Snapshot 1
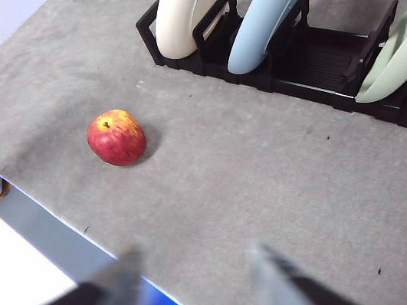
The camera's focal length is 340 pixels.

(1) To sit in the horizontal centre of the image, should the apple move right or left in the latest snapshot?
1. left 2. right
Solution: 2. right
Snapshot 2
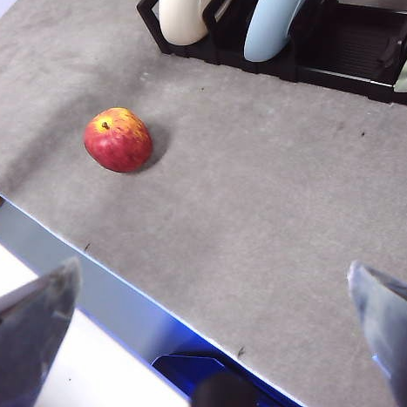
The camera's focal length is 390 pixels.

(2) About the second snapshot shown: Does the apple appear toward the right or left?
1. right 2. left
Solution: 2. left
